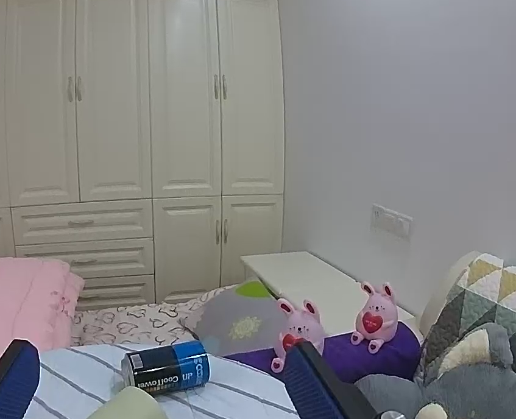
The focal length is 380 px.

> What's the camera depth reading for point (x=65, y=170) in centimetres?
174 cm
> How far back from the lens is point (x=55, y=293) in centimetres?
116 cm
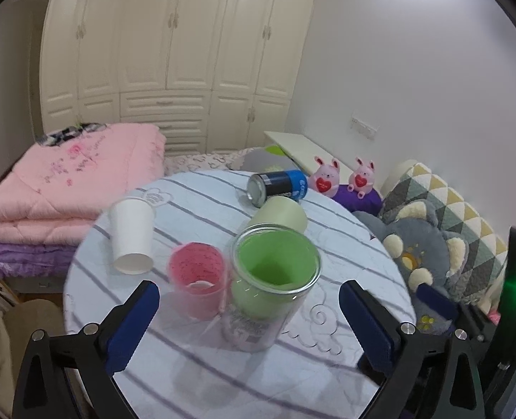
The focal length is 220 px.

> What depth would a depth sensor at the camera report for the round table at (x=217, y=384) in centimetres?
16 cm
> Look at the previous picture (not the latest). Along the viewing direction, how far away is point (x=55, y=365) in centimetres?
47 cm
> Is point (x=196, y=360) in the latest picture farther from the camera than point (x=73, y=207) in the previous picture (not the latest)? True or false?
False
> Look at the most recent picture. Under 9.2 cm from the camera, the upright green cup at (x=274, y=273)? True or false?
False
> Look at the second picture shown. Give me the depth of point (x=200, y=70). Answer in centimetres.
146 cm
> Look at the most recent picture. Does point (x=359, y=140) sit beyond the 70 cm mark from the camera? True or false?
True
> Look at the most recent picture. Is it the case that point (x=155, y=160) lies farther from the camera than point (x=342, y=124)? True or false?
False
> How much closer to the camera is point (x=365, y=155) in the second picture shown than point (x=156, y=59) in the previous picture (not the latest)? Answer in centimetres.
59 cm
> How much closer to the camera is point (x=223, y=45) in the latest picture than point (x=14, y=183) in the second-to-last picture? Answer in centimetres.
25 cm
